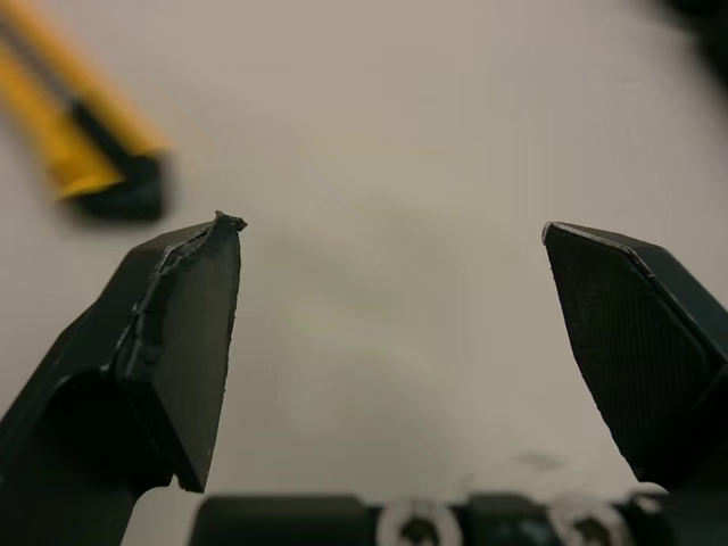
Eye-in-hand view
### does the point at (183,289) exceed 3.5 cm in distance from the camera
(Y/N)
Y.

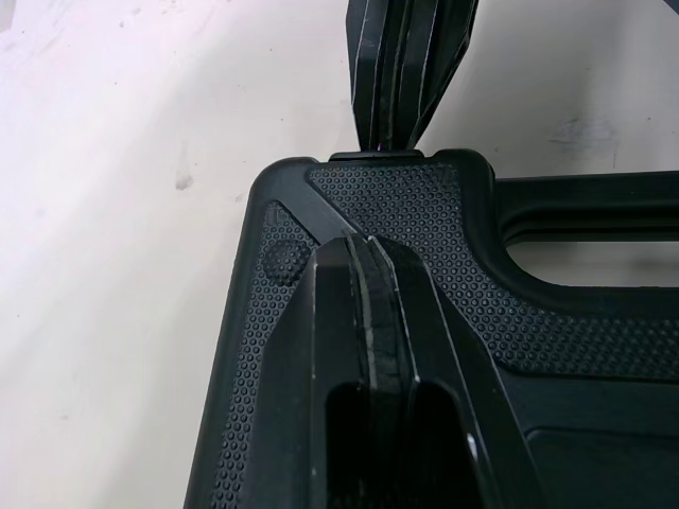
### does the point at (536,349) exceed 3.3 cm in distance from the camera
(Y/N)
Y.

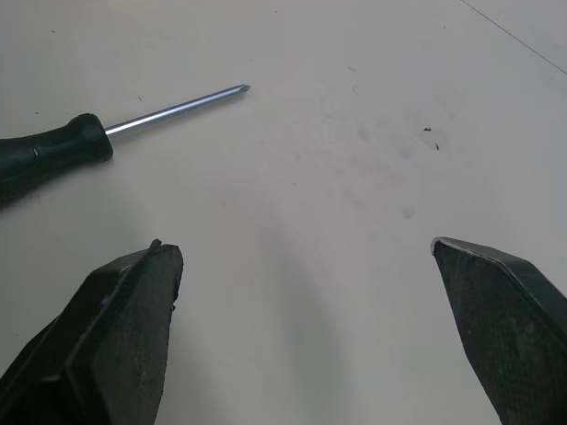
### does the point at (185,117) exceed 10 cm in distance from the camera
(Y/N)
Y.

